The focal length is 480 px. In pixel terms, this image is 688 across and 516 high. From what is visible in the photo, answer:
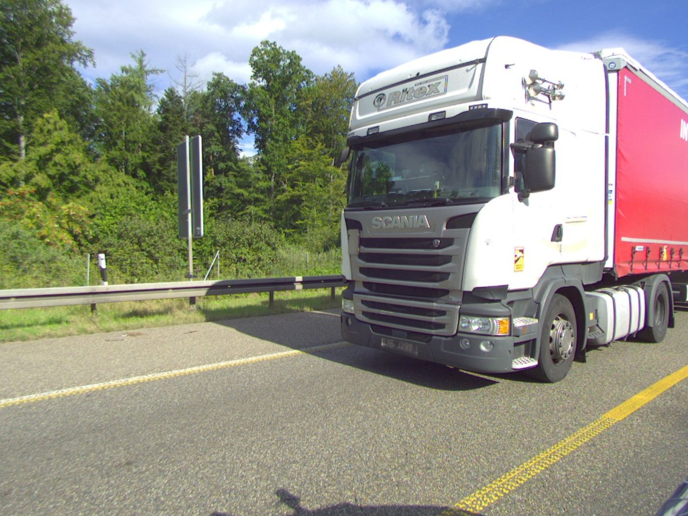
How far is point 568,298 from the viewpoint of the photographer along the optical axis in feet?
18.5

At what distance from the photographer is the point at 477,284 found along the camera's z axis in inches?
192

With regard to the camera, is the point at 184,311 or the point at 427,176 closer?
the point at 427,176

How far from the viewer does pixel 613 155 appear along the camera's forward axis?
6.58 meters

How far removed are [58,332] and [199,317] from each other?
8.38ft

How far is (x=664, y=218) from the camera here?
25.6 feet

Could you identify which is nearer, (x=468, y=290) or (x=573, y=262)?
(x=468, y=290)

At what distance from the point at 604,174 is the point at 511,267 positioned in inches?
94.7

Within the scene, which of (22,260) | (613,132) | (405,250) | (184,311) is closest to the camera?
(405,250)

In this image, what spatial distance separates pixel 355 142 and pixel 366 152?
0.28 m

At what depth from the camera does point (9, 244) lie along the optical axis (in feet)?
46.1

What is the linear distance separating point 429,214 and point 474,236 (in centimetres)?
52

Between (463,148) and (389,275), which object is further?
(463,148)

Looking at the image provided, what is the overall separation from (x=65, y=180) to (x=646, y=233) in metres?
29.0

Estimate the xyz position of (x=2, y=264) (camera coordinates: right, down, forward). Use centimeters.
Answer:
(-992, 18, 1335)

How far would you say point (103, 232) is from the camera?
1844cm

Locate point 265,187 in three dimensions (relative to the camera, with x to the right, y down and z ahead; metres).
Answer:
(-9.86, -8.52, 59.59)

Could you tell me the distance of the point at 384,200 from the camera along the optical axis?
566 centimetres

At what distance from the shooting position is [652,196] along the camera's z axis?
7429 millimetres

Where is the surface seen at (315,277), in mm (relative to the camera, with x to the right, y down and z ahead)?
(-716, 460, 11751)

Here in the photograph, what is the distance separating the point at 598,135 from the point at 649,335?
3.64 metres

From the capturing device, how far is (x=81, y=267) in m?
15.9

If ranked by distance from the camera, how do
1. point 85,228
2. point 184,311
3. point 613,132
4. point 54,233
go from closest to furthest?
1. point 613,132
2. point 184,311
3. point 54,233
4. point 85,228
